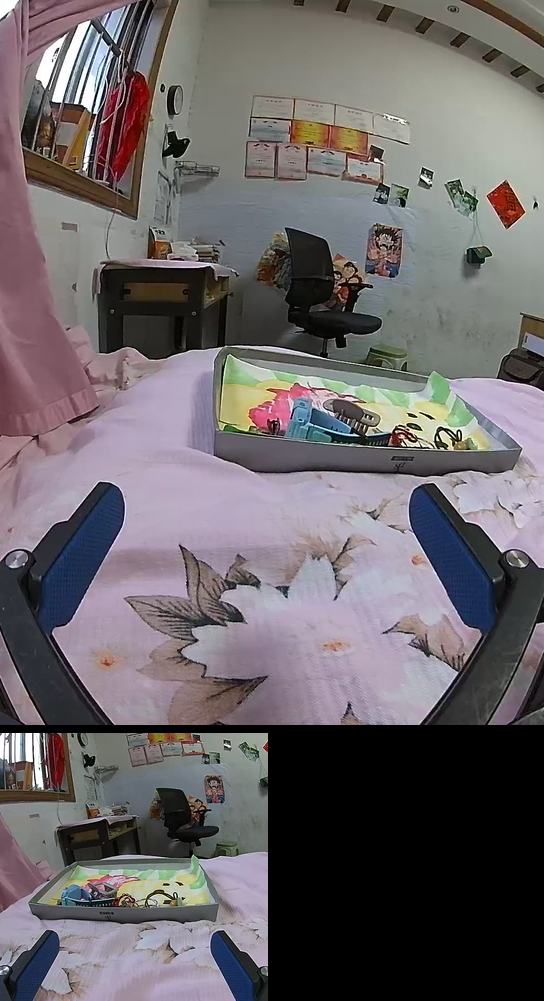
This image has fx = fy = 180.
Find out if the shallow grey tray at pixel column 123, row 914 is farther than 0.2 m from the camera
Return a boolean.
True
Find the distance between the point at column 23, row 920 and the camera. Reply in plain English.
About 0.29 m.
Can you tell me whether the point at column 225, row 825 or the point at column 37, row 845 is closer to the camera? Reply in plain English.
The point at column 37, row 845 is in front.
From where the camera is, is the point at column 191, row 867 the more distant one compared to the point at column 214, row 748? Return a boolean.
False
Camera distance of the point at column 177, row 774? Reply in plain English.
It's about 1.98 m away.
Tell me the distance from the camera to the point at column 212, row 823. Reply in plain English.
2.06 m.
